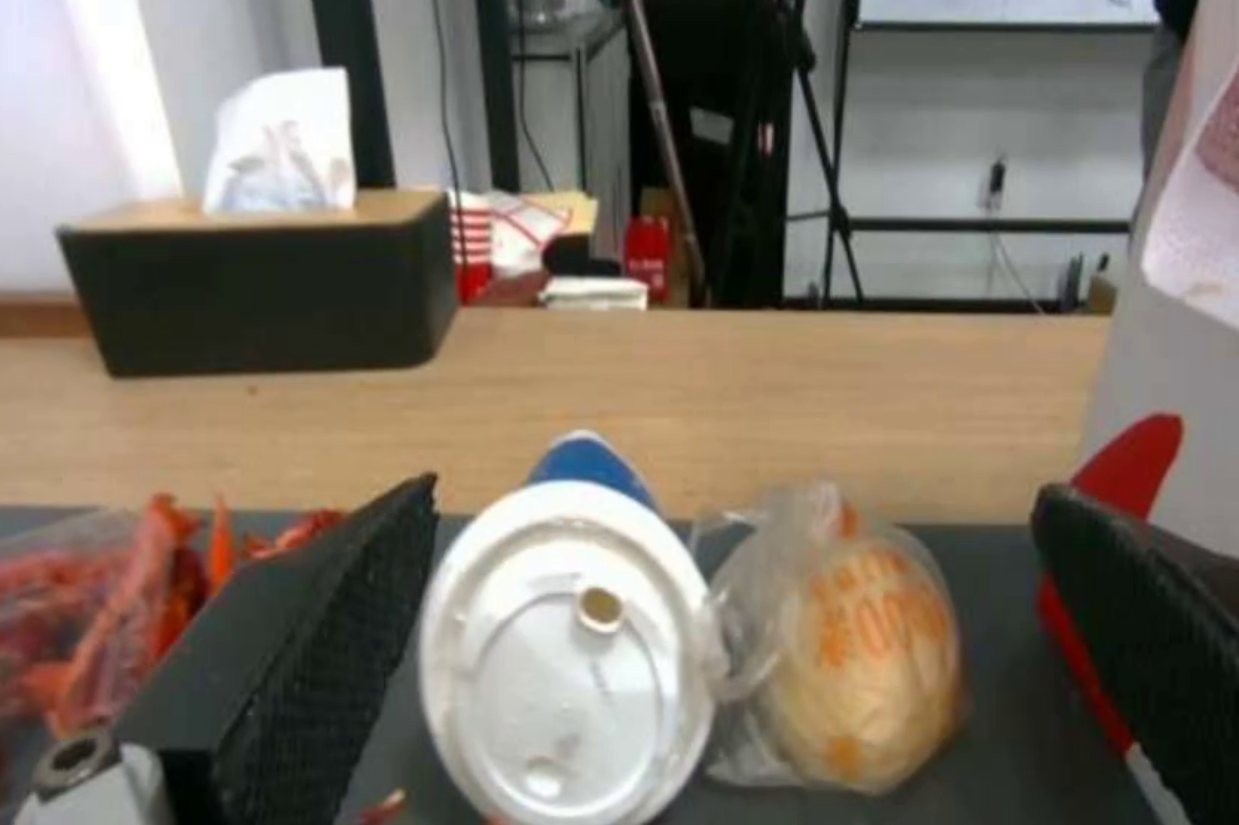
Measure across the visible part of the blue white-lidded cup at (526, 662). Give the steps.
True span ≈ 8.7 cm
Edge pixels: (418, 662), (719, 662)
Apparent span = 719 - 418 = 301 px
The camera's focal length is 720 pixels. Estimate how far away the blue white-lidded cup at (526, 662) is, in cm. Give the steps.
Depth = focal length * true span / apparent span = 720 * 8.7 / 301 = 20.8 cm
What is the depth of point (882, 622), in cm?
24.2
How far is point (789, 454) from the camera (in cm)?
41.8
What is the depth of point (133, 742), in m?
0.067
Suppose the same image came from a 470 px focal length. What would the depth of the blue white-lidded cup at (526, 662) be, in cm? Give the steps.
Depth = focal length * true span / apparent span = 470 * 8.7 / 301 = 13.6 cm
